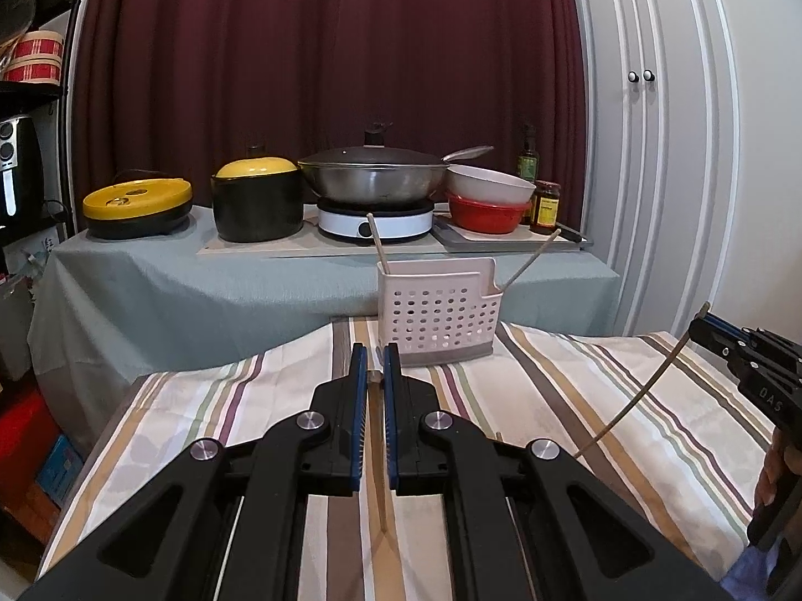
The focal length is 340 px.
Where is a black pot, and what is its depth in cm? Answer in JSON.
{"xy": [253, 208], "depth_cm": 67.0}
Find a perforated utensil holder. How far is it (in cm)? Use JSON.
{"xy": [438, 308], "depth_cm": 47.5}
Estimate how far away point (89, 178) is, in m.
0.833
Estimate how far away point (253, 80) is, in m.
0.919
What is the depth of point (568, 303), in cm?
66.1
